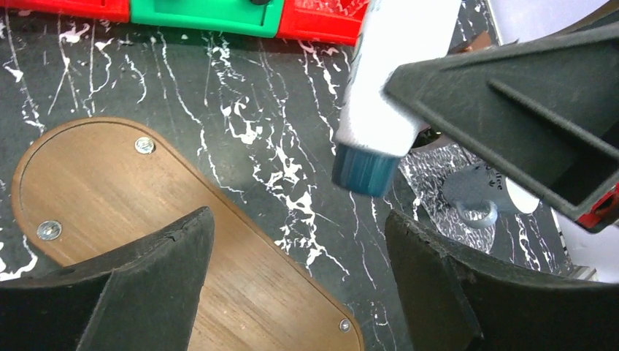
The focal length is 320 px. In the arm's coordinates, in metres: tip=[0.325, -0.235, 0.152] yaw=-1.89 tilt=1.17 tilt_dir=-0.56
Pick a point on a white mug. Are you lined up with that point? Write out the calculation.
White mug: pixel (480, 190)
Where the gripper would land if lowered vertically: (228, 229)
Gap right in the image ~ 0.275 m
Gap up in the image ~ 0.051 m
Image right, in the arm's axes = (cos(yaw), sin(yaw)) = (cos(-1.89), sin(-1.89)) = (-0.314, -0.949)
Image up, in the arm's axes = (-sin(yaw), cos(yaw)) = (0.949, -0.314)
Move = gap right * image right + gap up * image up = 0.275 * (-0.314, -0.949) + 0.051 * (0.949, -0.314) = (-0.038, -0.277) m
Target = tip + move = (0.325, -0.235) + (-0.038, -0.277) = (0.287, -0.512) m
Distance to move = sqrt((-0.038)**2 + (-0.277)**2) = 0.280 m
Lined up (within 0.02 m)? 0.280 >= 0.02, so no
